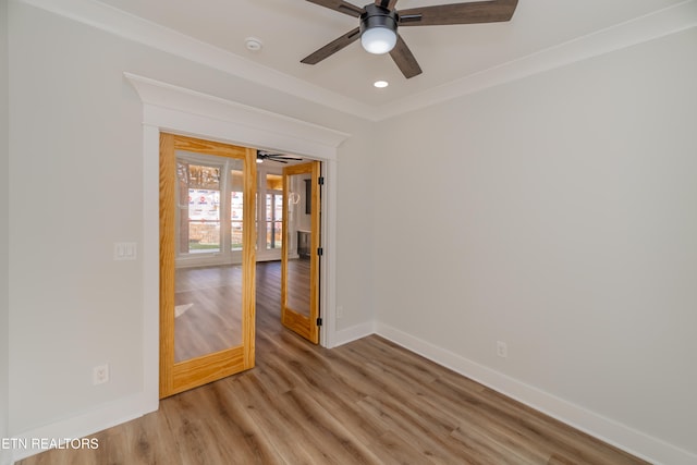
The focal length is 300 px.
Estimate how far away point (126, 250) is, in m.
2.12
